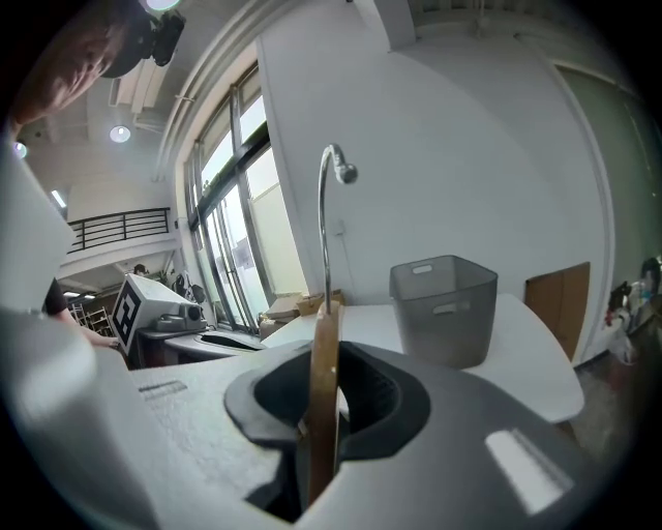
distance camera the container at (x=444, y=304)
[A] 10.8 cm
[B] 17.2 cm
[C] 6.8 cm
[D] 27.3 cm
[D]
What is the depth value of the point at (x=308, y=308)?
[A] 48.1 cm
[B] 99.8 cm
[B]
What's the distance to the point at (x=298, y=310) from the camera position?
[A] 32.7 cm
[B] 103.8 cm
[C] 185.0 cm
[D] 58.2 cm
[B]
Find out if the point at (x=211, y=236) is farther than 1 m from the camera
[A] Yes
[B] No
[A]
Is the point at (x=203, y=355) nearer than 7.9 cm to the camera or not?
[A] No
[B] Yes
[A]
